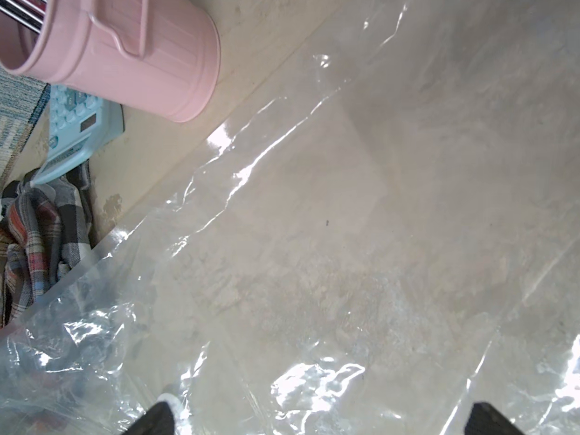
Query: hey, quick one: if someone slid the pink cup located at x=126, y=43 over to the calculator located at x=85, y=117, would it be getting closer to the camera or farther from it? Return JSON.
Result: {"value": "farther"}
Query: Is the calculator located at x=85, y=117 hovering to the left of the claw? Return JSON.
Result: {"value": true}
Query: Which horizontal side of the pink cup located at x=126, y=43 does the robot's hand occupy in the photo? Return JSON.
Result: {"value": "right"}
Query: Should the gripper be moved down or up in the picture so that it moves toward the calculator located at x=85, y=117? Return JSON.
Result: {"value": "up"}
